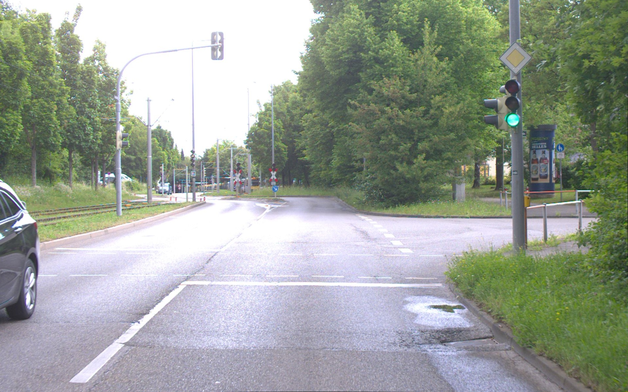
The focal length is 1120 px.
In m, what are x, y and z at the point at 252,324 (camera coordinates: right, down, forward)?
(-0.61, 1.35, 11.42)

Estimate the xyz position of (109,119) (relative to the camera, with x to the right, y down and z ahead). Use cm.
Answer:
(-1388, -495, 7696)

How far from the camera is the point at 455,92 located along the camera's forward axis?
171 ft

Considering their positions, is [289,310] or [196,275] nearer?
[289,310]

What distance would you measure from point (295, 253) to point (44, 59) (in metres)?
46.7

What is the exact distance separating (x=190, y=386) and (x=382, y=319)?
13.6ft

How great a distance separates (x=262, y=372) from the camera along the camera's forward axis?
8821 mm

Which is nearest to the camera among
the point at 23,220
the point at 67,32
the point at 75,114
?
the point at 23,220

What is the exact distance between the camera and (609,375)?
7.38 meters

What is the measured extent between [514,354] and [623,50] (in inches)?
172

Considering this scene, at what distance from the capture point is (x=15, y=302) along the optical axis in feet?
36.9

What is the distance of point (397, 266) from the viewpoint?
1936 cm

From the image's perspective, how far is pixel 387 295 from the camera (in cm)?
1443

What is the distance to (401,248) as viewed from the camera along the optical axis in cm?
2507

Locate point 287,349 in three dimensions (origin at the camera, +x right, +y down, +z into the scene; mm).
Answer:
(-215, 1381, 9883)

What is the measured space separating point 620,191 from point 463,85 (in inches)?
1602

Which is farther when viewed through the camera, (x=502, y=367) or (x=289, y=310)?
(x=289, y=310)

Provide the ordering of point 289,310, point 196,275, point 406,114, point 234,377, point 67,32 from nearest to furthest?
point 234,377 → point 289,310 → point 196,275 → point 406,114 → point 67,32

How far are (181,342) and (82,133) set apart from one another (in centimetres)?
6676

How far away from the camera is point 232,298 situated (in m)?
14.0

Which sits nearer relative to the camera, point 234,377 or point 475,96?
point 234,377

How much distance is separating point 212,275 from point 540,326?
335 inches

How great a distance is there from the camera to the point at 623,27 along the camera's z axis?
12650mm
